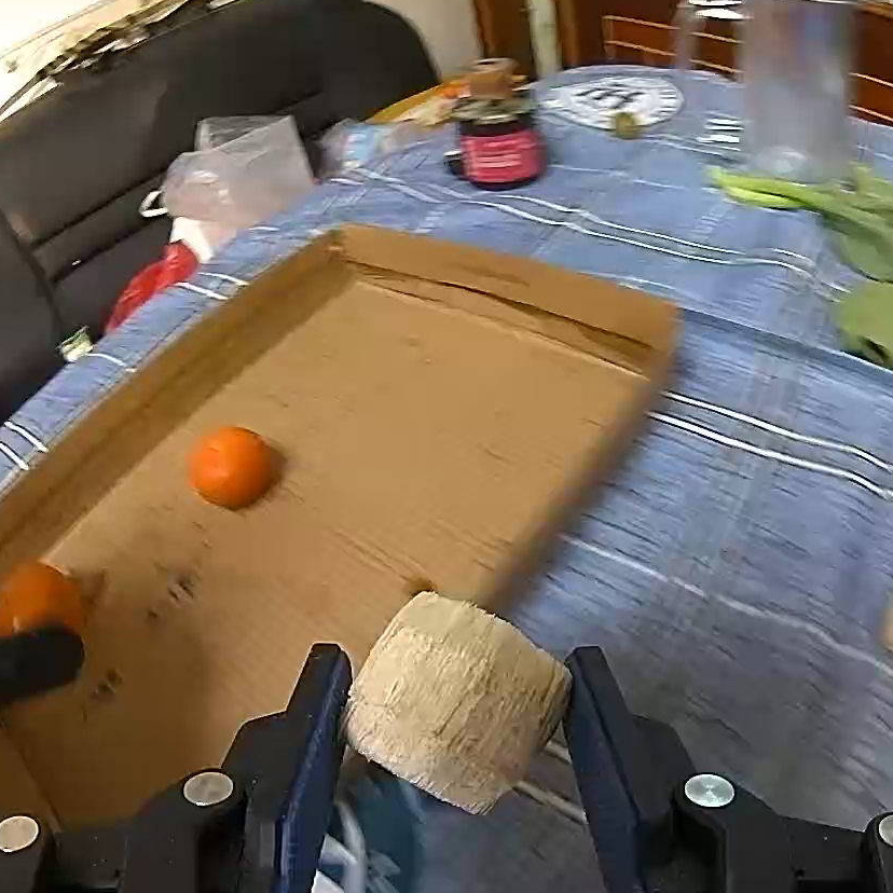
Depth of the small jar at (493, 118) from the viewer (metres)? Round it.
About 0.39 metres

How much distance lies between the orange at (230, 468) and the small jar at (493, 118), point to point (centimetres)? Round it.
About 30 centimetres

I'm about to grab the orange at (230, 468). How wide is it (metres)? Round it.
About 0.03 metres

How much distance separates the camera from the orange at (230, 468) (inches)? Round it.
About 10 inches

